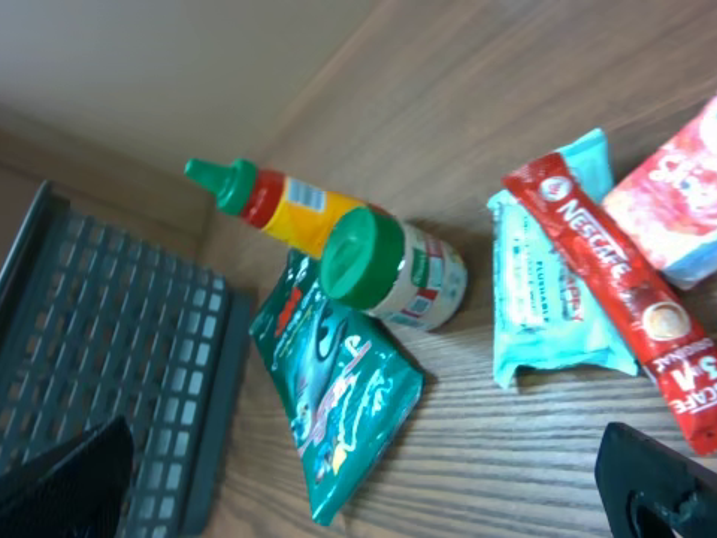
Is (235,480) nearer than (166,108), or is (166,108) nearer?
(235,480)

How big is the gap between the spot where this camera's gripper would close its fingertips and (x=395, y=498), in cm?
26.2

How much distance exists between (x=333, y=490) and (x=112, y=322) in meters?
0.344

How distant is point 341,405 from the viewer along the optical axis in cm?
36.7

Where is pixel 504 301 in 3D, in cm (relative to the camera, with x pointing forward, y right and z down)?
(26.2, 7.9, 1.7)

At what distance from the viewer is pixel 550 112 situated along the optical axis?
321 millimetres

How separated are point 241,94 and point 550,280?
719 mm

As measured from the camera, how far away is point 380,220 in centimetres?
30.2

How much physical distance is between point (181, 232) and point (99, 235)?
49.2 cm

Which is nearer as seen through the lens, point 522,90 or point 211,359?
point 522,90

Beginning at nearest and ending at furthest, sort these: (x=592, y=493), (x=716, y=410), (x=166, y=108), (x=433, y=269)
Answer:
1. (x=716, y=410)
2. (x=592, y=493)
3. (x=433, y=269)
4. (x=166, y=108)

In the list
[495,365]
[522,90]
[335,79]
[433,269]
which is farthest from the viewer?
[335,79]

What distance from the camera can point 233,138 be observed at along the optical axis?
0.932 meters

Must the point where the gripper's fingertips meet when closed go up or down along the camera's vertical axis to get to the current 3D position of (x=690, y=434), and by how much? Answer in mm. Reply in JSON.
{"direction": "down", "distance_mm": 29}

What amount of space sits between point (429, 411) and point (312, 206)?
16.5 centimetres

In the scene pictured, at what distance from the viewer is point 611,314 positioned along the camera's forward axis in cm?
21.5

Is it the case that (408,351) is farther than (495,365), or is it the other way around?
(408,351)

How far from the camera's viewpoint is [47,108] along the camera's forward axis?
0.906 metres

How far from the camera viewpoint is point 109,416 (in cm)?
52.1

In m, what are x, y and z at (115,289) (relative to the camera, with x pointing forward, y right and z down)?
(0.561, -0.280, 0.023)

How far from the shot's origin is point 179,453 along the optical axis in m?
0.560

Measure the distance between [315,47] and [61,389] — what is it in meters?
0.556

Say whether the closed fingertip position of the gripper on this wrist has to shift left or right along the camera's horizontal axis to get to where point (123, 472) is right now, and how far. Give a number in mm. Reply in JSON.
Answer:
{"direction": "left", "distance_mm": 46}

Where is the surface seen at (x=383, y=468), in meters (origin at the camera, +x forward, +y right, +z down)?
(0.345, 0.018, 0.142)

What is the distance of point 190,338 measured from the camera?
599 millimetres

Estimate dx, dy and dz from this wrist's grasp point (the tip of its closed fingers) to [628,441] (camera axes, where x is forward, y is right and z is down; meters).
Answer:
(-0.011, 0.046, -0.004)

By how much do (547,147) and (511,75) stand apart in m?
0.087
